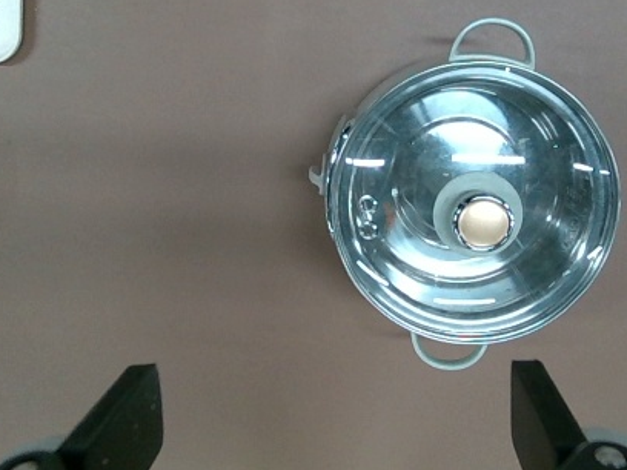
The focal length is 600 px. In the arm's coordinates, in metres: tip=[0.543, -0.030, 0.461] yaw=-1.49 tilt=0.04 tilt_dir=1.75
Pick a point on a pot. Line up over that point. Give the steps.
Pot: at (466, 183)
Going straight down, the gripper lands at: (375, 171)
Offset right in the picture: about 0.072 m
Offset up in the picture: about 0.002 m
Picture right, in the arm's axes = (cos(yaw), sin(yaw)) = (cos(-1.49), sin(-1.49)) = (0.081, -0.997)
Picture up, in the arm's axes = (-sin(yaw), cos(yaw)) = (0.997, 0.081)
Move = offset right * picture right + offset up * picture up = 0.072 * (0.081, -0.997) + 0.002 * (0.997, 0.081) = (0.008, -0.072) m
Target = tip + move = (0.543, -0.030) + (0.008, -0.072) = (0.551, -0.102) m
Distance to move = sqrt(0.008^2 + (-0.072)^2) = 0.072 m
Lined up to begin with (within 0.02 m)? 0.072 >= 0.02, so no
